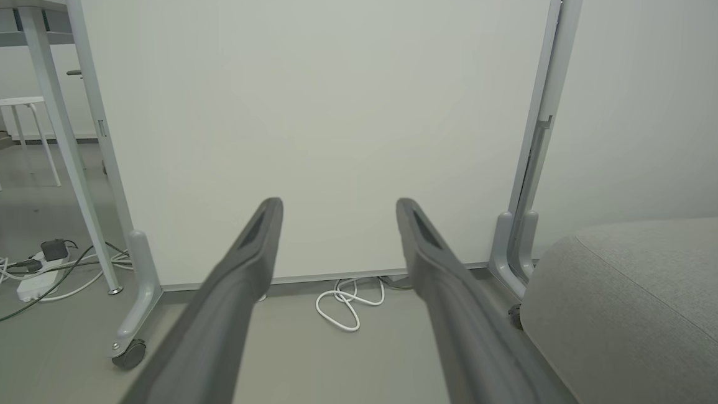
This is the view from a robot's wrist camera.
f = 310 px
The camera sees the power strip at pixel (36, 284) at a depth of 83 cm.
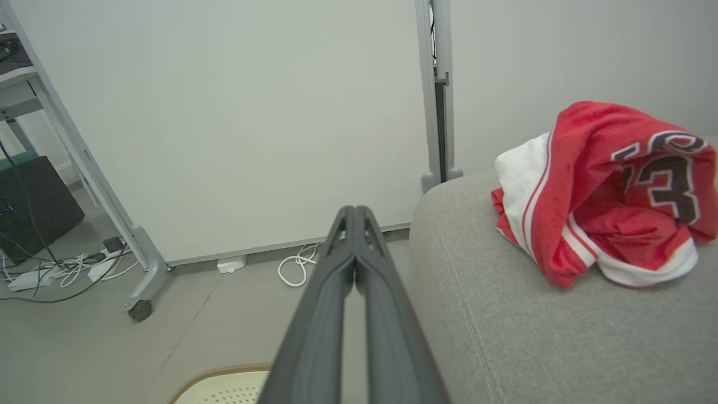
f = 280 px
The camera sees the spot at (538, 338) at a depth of 22 cm.
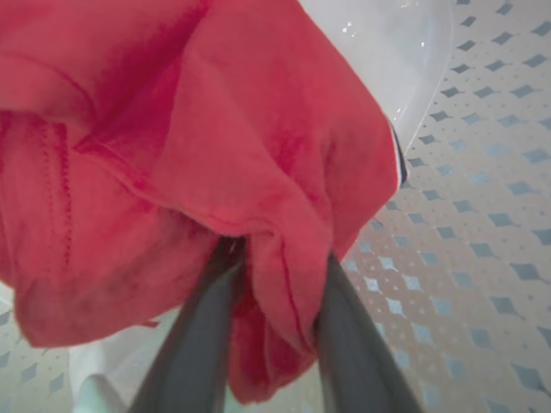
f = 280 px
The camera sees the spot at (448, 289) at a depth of 10 cm.
